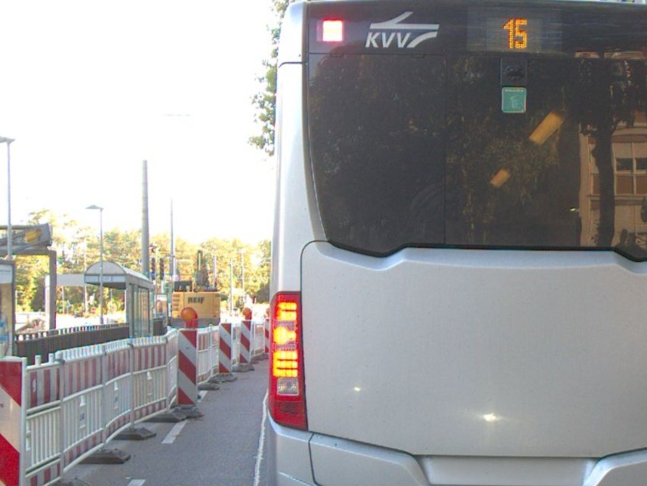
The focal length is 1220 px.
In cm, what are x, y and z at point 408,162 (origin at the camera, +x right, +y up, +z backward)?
(44, 40, -631)

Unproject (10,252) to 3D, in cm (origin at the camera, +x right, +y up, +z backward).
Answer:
(-606, -19, -2416)

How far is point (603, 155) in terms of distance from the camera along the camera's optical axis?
6282mm

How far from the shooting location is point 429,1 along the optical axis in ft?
21.0

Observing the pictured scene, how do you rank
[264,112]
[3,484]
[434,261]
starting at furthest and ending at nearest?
[264,112] → [3,484] → [434,261]

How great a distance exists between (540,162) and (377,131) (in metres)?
0.85

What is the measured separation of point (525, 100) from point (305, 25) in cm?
120

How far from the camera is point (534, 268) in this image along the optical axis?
20.5 feet

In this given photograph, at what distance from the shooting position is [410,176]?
6.35 m

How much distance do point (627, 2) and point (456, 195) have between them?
54.1 inches

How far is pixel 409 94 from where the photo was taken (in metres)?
6.31

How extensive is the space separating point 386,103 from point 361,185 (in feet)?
1.41

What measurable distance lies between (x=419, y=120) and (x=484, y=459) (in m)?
1.69

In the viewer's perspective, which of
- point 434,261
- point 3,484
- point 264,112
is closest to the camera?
point 434,261

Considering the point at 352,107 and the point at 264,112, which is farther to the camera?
the point at 264,112

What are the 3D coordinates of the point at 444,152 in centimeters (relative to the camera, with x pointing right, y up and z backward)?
(62, 44, -626)

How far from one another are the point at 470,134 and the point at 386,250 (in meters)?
0.72

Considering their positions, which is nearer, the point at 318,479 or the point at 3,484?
the point at 318,479

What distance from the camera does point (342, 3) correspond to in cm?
641

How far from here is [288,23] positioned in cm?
632

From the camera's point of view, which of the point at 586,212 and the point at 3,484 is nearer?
the point at 586,212

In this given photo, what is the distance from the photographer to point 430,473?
20.4 ft

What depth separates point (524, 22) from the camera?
21.0ft
